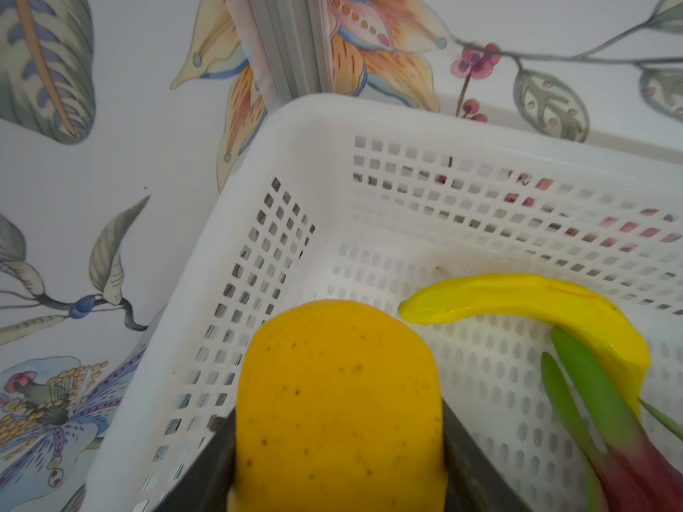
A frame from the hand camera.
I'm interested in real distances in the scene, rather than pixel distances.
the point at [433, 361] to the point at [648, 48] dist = 183 mm
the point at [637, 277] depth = 187 mm
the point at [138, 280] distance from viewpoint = 187 mm
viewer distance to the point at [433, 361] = 78 mm
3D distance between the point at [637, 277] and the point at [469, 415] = 136 mm
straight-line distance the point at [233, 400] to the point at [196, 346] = 47 mm
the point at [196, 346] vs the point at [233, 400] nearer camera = the point at [196, 346]
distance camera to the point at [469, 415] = 203 mm
